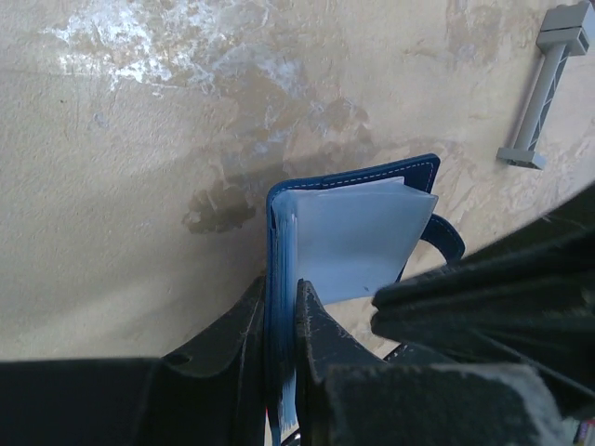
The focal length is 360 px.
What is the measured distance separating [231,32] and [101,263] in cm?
11.5

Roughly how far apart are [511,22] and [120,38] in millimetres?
298

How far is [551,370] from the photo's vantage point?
130 millimetres

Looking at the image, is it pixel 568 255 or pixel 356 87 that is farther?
pixel 356 87

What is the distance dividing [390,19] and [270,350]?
19.8 centimetres

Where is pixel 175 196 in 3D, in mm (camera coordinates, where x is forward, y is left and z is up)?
(163, 58, 13)

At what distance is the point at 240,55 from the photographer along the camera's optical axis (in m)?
0.163

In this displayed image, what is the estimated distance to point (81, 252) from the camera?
0.480ft

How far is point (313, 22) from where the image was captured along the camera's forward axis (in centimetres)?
18.1

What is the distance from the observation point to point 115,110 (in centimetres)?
14.0

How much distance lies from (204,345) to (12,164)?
104 mm

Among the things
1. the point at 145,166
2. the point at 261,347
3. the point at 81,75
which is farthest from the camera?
the point at 145,166

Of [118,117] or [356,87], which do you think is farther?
[356,87]

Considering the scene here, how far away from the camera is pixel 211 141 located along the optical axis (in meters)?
0.166

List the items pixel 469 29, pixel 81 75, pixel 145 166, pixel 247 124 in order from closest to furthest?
pixel 81 75 < pixel 145 166 < pixel 247 124 < pixel 469 29

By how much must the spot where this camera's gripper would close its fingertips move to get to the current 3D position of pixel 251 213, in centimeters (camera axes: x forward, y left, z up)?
(4.2, 1.9, 3.1)

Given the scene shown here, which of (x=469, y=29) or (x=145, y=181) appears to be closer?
(x=145, y=181)

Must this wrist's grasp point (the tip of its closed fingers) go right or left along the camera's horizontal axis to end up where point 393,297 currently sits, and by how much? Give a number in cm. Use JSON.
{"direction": "right", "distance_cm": 4.6}

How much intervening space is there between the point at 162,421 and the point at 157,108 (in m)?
0.137

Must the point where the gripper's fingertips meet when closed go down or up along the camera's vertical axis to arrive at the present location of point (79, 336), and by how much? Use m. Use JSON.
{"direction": "down", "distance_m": 0.023}

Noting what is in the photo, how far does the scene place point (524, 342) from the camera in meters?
0.125

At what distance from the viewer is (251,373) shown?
0.284 feet

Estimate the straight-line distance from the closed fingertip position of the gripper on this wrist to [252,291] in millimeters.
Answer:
26

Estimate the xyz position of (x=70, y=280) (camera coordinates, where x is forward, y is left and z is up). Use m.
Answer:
(0.146, 0.095, -0.022)

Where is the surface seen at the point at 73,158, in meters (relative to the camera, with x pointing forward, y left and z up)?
(0.136, 0.087, 0.026)

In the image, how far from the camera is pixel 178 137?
0.157 metres

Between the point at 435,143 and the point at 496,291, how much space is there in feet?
0.533
